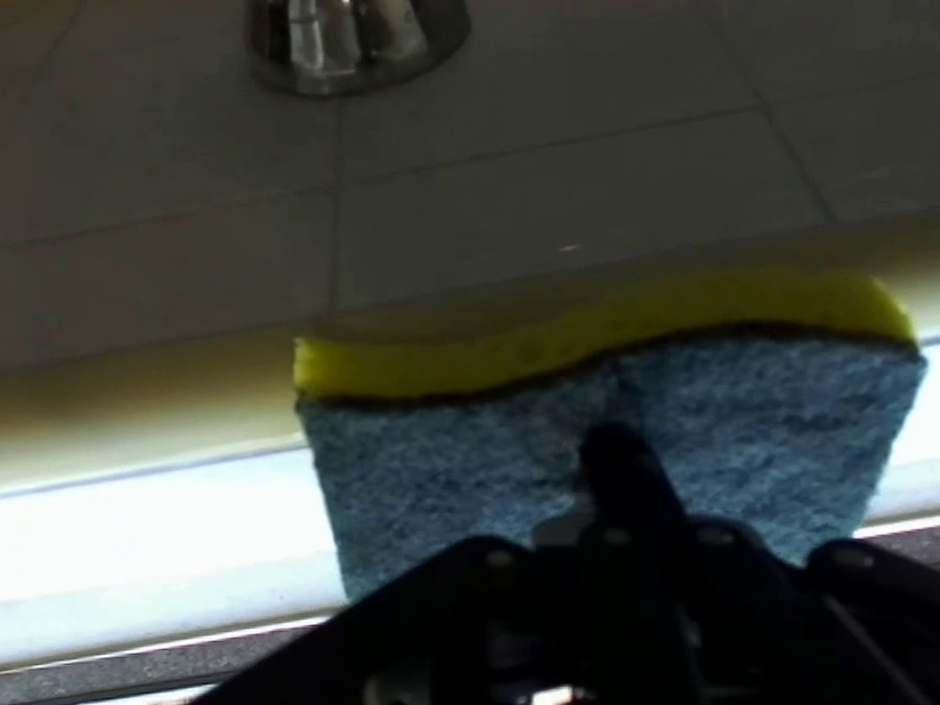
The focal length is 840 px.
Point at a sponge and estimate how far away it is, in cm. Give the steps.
Location: (755, 366)
Endpoints: (313, 454), (910, 404)
Apparent size = √((910 - 313)² + (454 - 404)²) = 599 px
Actual size ≈ 11.4 cm
Distance = focal length × actual size / apparent size = 840 × 11.4 / 599 = 16.0 cm
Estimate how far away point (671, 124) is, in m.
0.209
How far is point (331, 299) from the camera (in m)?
0.185
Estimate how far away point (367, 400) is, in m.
0.157
